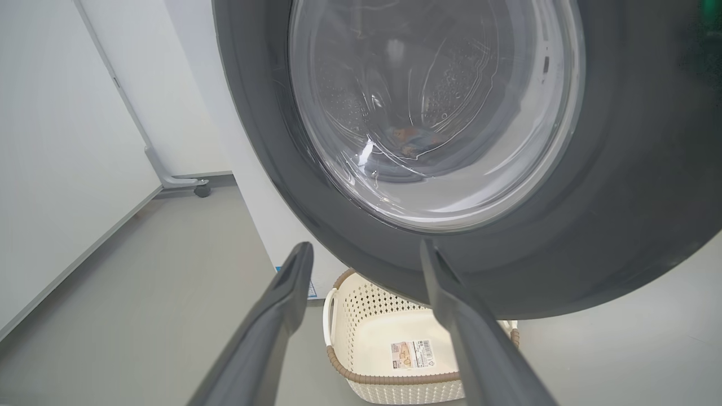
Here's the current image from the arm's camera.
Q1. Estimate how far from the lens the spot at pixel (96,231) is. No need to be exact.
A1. About 77 centimeters from the camera.

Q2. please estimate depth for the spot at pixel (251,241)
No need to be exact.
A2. 82 centimeters, roughly.

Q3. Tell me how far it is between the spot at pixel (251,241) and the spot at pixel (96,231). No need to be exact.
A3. ~44 centimeters

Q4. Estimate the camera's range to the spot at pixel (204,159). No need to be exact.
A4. Its depth is about 99 centimeters.

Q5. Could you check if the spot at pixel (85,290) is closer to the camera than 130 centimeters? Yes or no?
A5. yes

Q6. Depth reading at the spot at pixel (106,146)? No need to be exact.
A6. Approximately 79 centimeters.

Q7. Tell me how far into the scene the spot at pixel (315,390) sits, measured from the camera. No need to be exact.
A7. 47 centimeters from the camera.

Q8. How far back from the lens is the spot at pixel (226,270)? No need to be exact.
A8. Its depth is about 74 centimeters.

